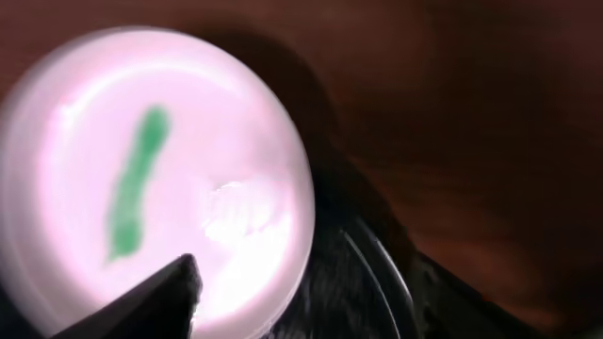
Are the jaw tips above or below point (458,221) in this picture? Below.
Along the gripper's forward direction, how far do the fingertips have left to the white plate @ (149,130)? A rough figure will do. Approximately 4 in.
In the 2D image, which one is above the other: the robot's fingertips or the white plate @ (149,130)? The white plate @ (149,130).
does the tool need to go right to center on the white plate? nope
